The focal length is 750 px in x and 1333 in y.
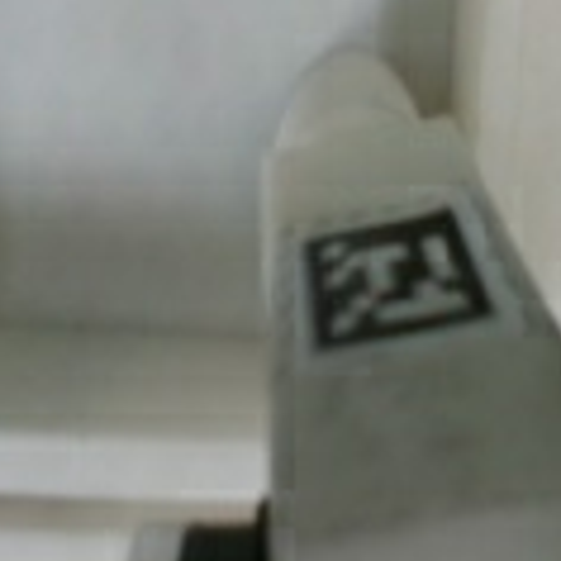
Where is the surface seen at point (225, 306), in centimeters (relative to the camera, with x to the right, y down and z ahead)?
(-1.1, 0.3, 15.6)

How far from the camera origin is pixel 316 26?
0.144 metres

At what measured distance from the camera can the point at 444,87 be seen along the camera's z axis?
0.145m

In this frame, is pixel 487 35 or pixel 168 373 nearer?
pixel 487 35

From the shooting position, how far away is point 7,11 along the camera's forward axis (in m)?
0.145

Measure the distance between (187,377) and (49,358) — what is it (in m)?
0.026

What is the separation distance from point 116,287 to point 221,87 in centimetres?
3.1

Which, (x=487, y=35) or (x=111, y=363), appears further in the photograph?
(x=111, y=363)

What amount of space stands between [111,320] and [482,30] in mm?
81

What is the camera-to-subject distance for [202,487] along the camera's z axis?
14.1cm

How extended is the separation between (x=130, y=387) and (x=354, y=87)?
53 millimetres

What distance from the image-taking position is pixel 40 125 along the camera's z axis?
150mm

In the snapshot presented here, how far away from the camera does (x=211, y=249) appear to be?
15.4 cm

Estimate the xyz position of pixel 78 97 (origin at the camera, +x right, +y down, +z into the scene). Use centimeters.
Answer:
(-3.8, -2.0, 14.8)

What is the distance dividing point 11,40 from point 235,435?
59 millimetres

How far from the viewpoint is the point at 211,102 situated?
0.148 metres

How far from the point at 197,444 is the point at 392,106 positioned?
1.93 inches

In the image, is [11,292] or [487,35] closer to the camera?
[487,35]

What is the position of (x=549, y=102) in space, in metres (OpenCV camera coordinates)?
(0.045, -0.017, 0.120)

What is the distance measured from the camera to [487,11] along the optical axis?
0.390ft

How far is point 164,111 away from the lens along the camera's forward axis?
148 mm
